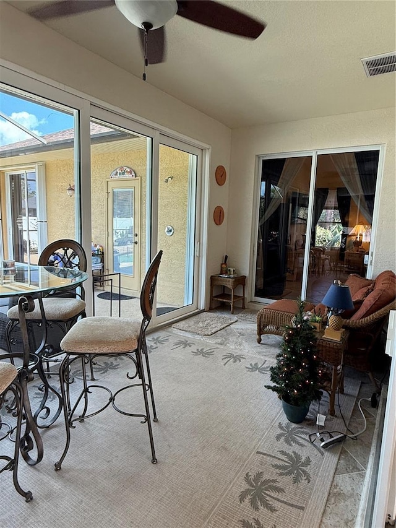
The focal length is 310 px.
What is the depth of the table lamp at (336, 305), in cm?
236.7
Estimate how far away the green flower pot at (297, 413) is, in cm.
218.0
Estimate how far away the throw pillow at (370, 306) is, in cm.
262.7
